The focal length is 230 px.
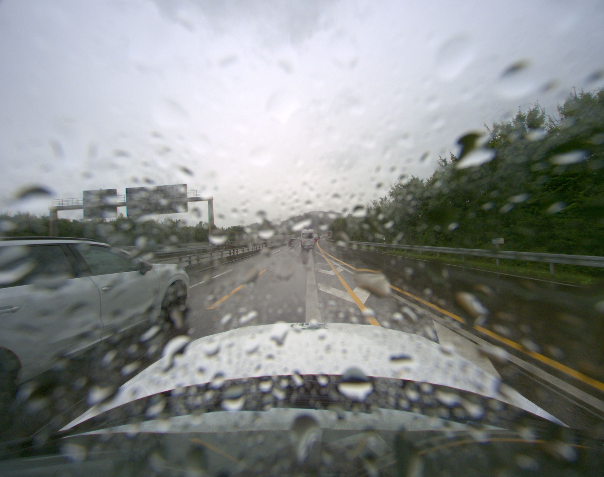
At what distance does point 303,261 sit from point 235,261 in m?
15.1

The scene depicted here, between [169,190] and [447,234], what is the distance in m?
36.0

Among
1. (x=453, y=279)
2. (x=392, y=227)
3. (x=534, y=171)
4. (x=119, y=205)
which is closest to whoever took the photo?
(x=534, y=171)

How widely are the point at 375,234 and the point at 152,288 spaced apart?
33.1 meters

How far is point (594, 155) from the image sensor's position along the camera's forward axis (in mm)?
10355

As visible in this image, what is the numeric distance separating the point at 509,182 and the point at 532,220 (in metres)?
3.03

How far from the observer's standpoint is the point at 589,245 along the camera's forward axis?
9643mm

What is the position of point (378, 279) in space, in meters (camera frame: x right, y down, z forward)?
(2.51, 1.46, 7.86)

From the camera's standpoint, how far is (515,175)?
41.8 ft

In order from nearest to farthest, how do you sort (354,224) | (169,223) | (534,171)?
1. (534,171)
2. (354,224)
3. (169,223)

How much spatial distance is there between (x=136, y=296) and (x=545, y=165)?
60.2 ft

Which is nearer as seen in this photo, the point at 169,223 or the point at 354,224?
the point at 354,224

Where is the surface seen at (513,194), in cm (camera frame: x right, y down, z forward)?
(1156, -237, 1262)

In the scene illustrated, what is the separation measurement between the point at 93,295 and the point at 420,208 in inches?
941

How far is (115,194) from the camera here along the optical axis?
112 ft

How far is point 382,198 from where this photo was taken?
34218mm

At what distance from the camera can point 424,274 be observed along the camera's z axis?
65.9ft

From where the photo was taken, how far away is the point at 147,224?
177 ft

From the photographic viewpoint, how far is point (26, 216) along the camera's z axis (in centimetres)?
3245

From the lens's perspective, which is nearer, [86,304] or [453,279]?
[86,304]

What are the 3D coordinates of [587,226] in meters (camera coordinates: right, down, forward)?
(11.53, -0.42, 9.27)

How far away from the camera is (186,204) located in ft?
110
